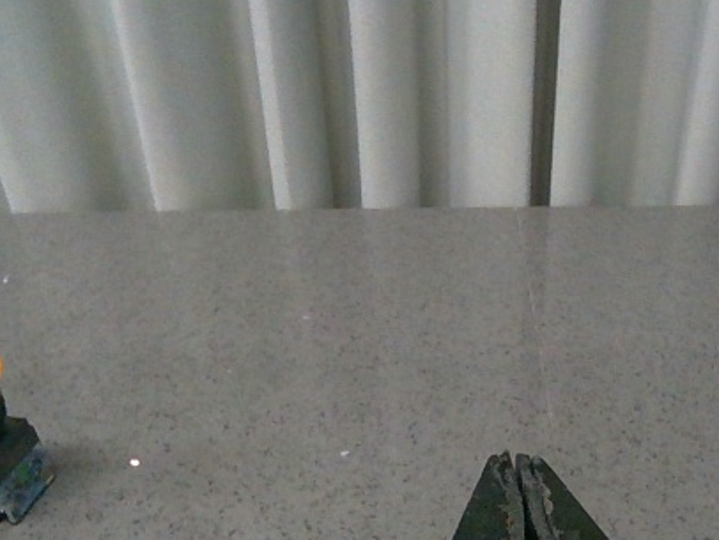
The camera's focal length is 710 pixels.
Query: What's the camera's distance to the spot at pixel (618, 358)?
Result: ~41.7 centimeters.
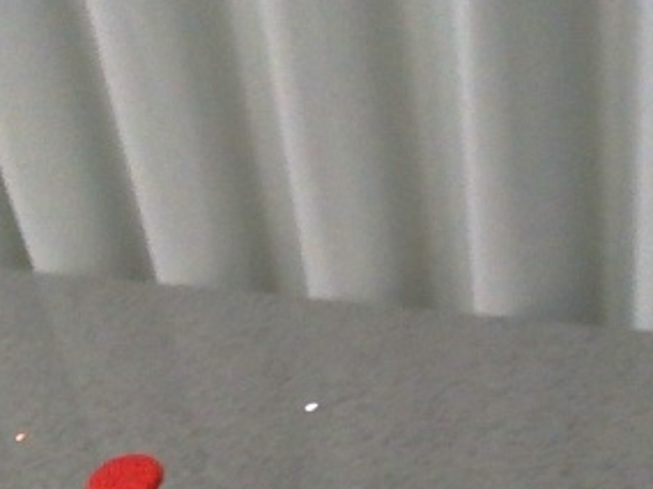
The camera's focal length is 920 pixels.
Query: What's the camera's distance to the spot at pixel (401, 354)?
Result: ~62.6 centimeters.
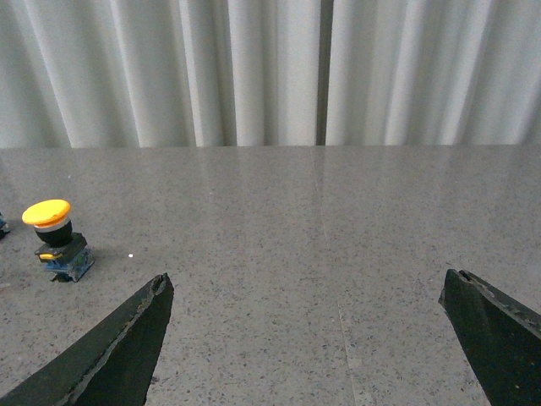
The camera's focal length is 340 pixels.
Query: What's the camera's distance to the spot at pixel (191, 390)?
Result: ~23.6 centimeters.
